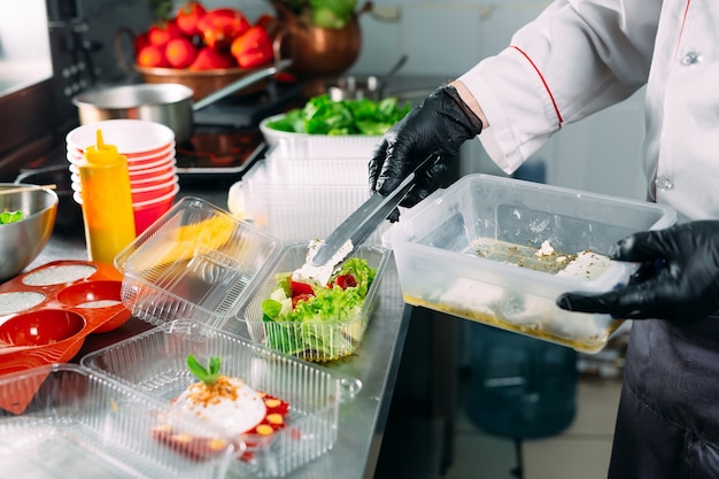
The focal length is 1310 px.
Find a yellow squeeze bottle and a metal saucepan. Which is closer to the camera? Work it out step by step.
Yellow squeeze bottle: pixel (106, 201), depth ≈ 154.5 cm
Metal saucepan: pixel (160, 101), depth ≈ 196.3 cm
Comparison: 154.5 < 196.3
Answer: yellow squeeze bottle
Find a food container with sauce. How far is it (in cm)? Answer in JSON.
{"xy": [518, 255], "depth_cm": 147.9}
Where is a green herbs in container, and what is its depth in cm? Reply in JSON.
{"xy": [342, 116], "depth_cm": 193.8}
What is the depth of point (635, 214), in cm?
143.7
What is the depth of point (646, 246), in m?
1.266
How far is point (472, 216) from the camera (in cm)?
152.0
